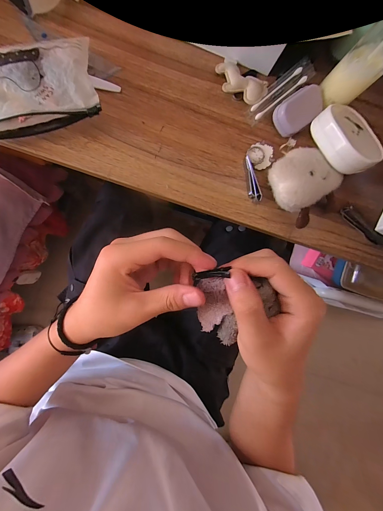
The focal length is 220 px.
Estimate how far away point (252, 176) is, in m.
0.271
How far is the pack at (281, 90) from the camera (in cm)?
27.1
